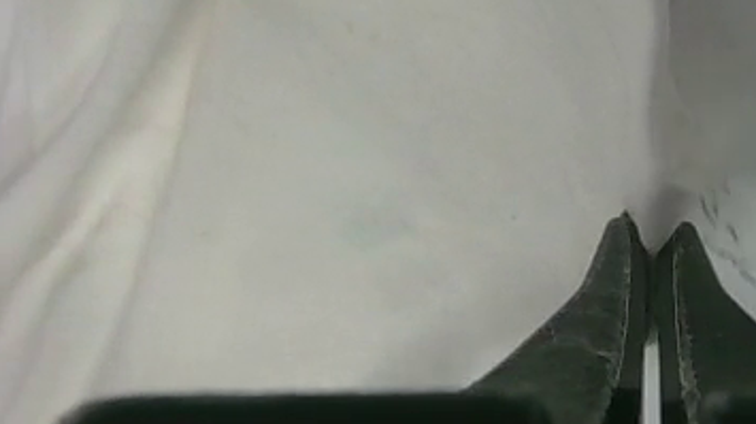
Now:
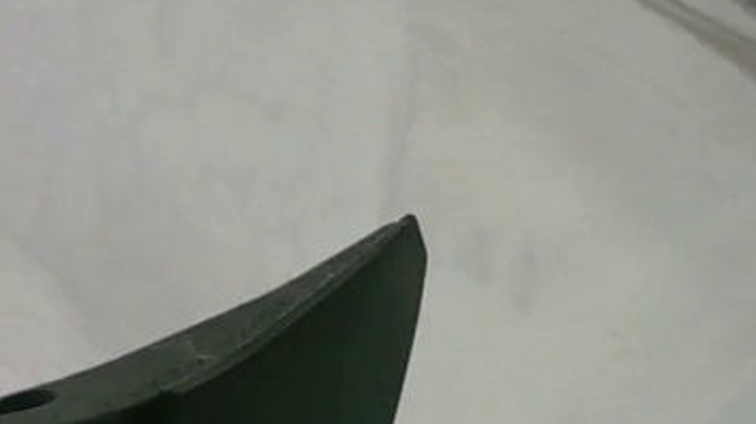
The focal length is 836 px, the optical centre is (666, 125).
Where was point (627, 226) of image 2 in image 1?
hidden
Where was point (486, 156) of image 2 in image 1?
[535, 243]
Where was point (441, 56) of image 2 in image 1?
[518, 106]
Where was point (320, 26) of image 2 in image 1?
[348, 15]
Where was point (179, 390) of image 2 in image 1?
on the gripper
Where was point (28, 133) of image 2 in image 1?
out of view
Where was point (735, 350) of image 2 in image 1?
out of view
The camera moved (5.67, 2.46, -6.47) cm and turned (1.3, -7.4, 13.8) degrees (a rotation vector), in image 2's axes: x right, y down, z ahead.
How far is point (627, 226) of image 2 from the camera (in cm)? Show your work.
Same point in image 1: hidden, so can't triangulate
Depth by eye: about 24.5 cm
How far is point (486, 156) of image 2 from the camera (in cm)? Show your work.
Same point in image 1: (535, 243)
Lens distortion: small
Corrected for the turn = (535, 243) rotated by (-1.3, 7.4, -13.8) degrees = (677, 276)
Shift in x = 677 - 486 = 191 px
Pixels from centre = 677 - 666 = 11 px
Depth = (focal length * move right - pixels from centre * move ahead) / shift = (836 * 5.67 - 11 * (-6.47)) / 191 = (4740.12 - (-71.17)) / 191 = 4811.29 / 191 = 25.2 cm
